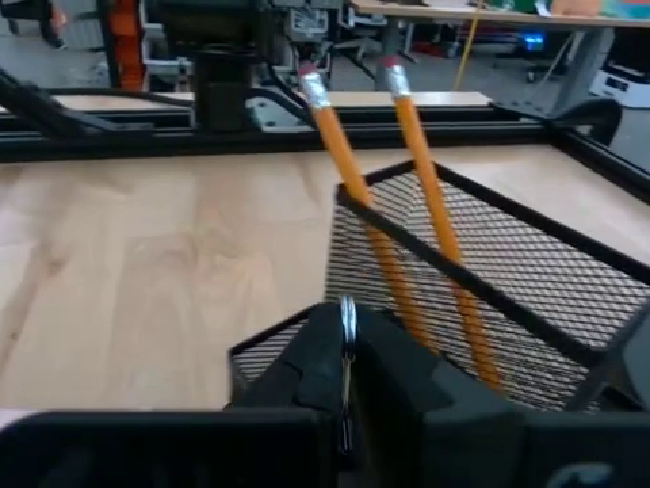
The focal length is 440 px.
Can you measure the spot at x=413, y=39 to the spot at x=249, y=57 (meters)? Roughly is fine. Roughly 4.23 m
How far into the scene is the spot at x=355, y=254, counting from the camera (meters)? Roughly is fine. Roughly 0.18 m
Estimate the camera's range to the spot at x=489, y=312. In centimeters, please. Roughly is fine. Roughly 14 cm
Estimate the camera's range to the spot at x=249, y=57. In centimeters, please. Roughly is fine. Roughly 37 cm
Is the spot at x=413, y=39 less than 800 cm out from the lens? Yes
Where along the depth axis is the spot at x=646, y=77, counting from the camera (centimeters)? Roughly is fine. Roughly 313 cm
